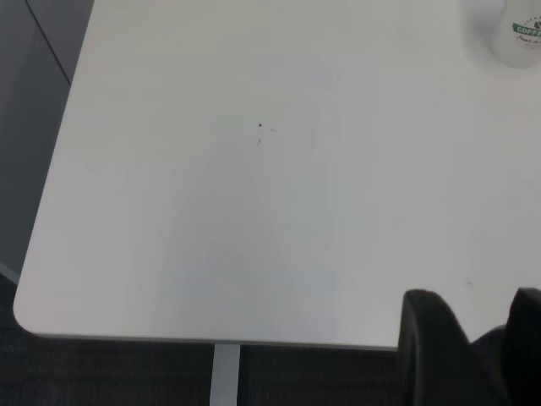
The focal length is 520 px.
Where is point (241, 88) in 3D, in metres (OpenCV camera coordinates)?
(-0.039, -0.135, 0.580)

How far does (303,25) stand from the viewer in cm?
62.0

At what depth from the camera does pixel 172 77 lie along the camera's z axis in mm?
587

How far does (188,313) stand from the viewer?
0.47 m

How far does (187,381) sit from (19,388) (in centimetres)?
36.7

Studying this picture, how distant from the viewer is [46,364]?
1170 millimetres

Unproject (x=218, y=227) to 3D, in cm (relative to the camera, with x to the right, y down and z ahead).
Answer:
(-5.6, 1.8, 50.6)

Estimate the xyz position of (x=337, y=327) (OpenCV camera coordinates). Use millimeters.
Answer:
(55, 106, 462)

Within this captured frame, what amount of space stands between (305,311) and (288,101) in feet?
0.78

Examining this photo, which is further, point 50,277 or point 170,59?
point 170,59

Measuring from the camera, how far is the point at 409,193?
520 mm

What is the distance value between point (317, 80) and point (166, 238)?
0.24 metres

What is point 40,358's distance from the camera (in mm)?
1176

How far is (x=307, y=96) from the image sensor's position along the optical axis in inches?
22.62

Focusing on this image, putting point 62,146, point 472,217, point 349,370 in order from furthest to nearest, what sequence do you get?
point 349,370 > point 62,146 > point 472,217

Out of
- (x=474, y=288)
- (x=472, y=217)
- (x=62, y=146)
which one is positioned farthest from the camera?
(x=62, y=146)

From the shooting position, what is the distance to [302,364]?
116.1 cm

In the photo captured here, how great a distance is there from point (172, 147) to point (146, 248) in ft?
0.38

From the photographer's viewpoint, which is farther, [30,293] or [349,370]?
[349,370]

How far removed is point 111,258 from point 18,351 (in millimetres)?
857

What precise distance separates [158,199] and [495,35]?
40.9 centimetres

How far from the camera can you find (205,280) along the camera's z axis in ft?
1.58

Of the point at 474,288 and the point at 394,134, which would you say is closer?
the point at 474,288
